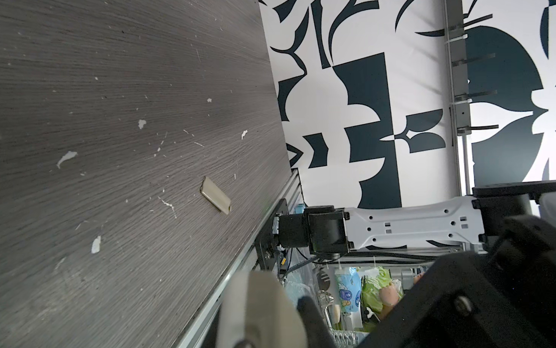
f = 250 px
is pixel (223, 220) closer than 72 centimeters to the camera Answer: yes
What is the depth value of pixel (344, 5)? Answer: 67.0 centimeters
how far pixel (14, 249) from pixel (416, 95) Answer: 78.4 centimeters
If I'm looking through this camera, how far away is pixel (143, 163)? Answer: 22.8 centimeters
